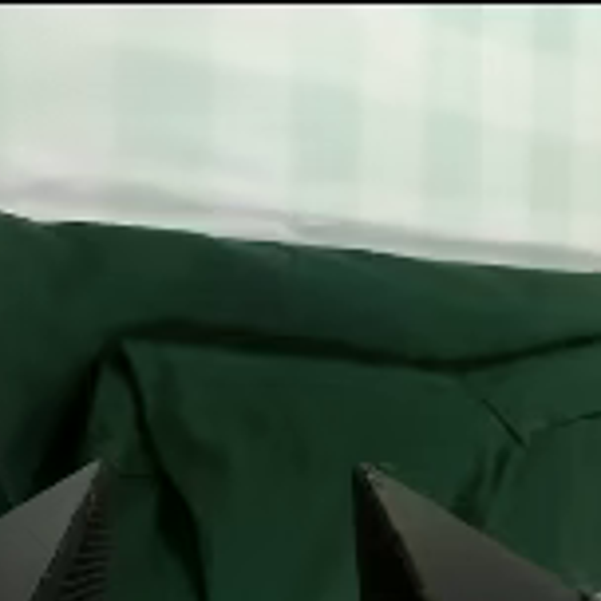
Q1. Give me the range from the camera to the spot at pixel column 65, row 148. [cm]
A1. ~30.2 centimeters.

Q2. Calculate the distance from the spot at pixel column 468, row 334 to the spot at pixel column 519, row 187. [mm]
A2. ~100 millimeters.

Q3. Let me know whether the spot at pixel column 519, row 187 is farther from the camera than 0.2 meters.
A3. Yes.

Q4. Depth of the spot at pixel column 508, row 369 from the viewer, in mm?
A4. ~421 millimeters.

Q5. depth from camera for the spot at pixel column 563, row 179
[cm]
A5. ~48.8 centimeters.

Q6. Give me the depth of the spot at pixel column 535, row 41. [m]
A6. ~0.476 meters.

